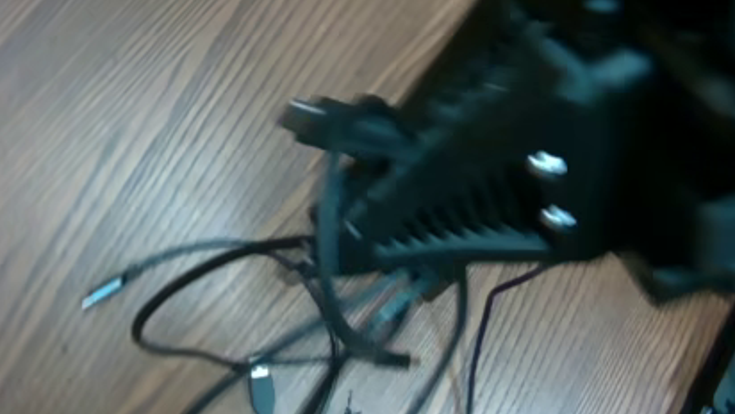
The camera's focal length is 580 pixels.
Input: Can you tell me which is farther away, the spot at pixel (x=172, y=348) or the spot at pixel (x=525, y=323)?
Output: the spot at pixel (x=525, y=323)
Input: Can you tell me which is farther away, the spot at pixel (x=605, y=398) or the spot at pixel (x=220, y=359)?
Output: the spot at pixel (x=605, y=398)
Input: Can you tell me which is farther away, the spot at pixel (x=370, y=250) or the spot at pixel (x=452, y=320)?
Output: the spot at pixel (x=452, y=320)
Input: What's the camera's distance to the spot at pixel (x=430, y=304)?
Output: 43.9 centimeters
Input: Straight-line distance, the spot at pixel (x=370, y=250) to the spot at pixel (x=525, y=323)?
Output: 33.3 centimeters
